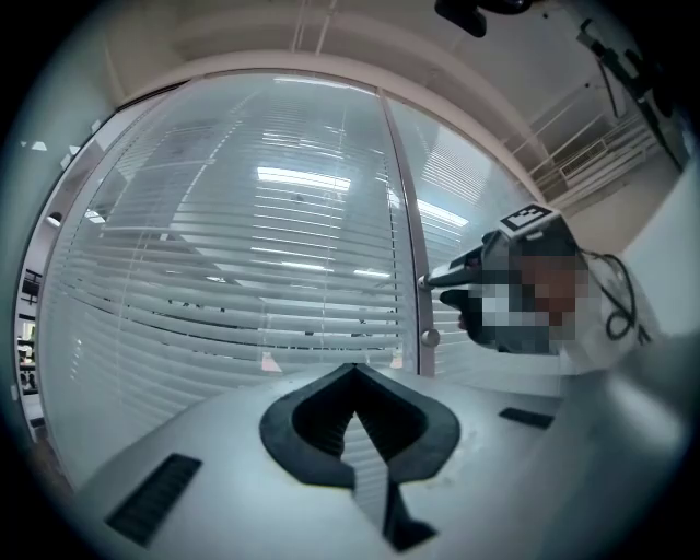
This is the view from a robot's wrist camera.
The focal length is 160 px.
What is the distance between the camera and the point at (x=423, y=133)? Approx. 53.0cm.
What's the depth to the point at (x=292, y=147)? Approx. 31.8cm.
i need the depth for the point at (x=432, y=312) Approx. 27.8cm.
Which has the larger distance to the camera, the point at (x=312, y=351) or the point at (x=401, y=175)? The point at (x=401, y=175).
How far do you reckon the point at (x=432, y=312) is from the point at (x=312, y=351)? Approx. 21.5cm.
Find which of the point at (x=382, y=376) and the point at (x=336, y=153) lies farther from the camera. The point at (x=336, y=153).
Say how far the point at (x=401, y=175) is from the point at (x=336, y=153). Approx. 17.1cm.
